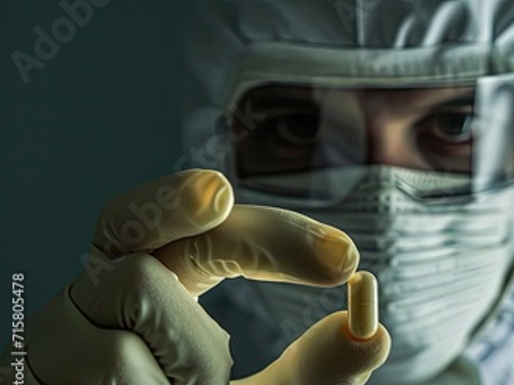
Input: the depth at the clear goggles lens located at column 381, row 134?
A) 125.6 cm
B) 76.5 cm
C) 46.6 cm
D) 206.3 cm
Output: B
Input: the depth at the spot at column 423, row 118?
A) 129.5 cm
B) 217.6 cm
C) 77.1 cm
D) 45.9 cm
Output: C
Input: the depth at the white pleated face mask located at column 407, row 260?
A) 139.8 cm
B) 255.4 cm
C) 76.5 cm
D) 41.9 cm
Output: C
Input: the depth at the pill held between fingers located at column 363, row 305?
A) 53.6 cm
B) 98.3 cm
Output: A
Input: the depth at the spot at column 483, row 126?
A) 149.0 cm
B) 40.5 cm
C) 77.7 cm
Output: C
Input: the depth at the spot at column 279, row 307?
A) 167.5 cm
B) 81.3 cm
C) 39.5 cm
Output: B
